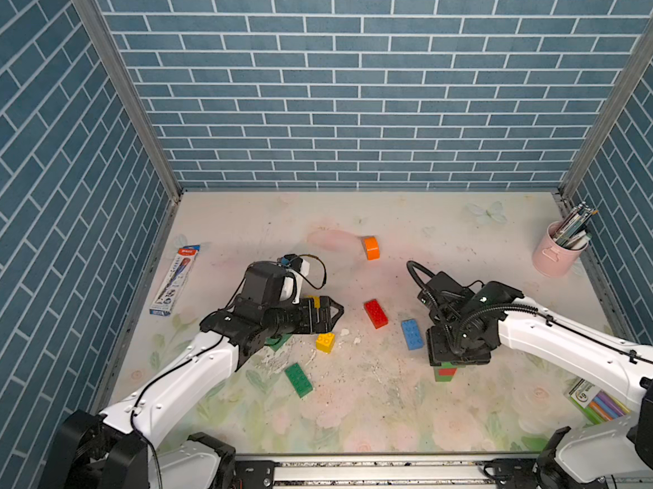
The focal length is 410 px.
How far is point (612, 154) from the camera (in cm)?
107.0
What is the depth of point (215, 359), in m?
0.548
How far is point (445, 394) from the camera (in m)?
0.858
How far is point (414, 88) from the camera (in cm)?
100.6
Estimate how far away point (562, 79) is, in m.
0.999
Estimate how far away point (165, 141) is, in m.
1.120
